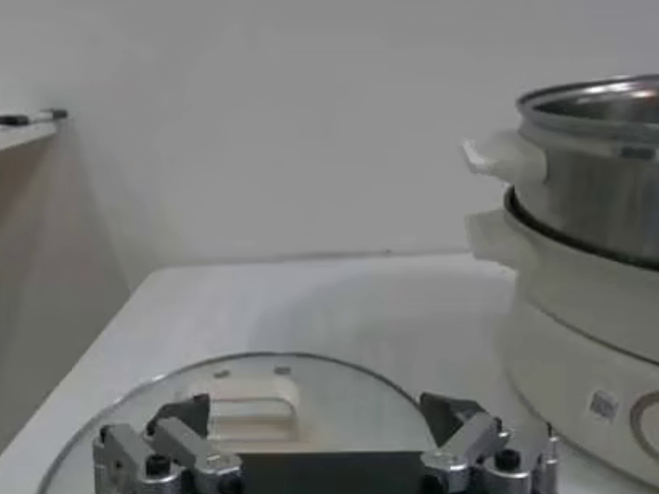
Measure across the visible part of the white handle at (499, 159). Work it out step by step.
Real size ≈ 4.4 cm
Endpoints: (468, 164), (542, 153)
Apparent size = √((542 − 468)² + (164 − 153)²) = 75 px
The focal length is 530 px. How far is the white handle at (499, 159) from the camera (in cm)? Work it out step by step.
Depth = focal length × real size ÷ apparent size = 530 × 4.4 ÷ 75 = 31.1 cm
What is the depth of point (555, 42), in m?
0.58
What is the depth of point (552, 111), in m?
0.41
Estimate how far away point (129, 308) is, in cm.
63.1
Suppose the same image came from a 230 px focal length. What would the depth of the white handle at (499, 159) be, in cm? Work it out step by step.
Depth = focal length × real size ÷ apparent size = 230 × 4.4 ÷ 75 = 13.5 cm
